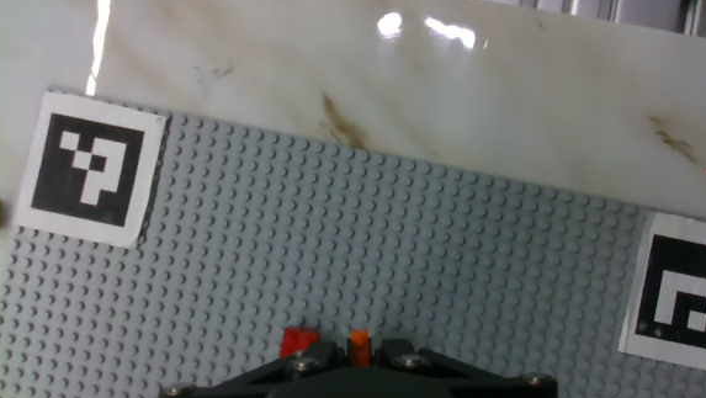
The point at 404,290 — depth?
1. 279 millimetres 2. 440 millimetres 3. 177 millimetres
1.
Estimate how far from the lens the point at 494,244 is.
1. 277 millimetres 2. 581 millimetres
1.
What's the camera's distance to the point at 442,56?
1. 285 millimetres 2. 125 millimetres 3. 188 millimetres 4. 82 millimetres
1.
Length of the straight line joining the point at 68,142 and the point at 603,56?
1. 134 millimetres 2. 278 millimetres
2.
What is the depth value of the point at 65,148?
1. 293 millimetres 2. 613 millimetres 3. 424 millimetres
1.
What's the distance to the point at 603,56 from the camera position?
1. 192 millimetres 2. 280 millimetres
2.
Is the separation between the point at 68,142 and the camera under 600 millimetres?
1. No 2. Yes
2.
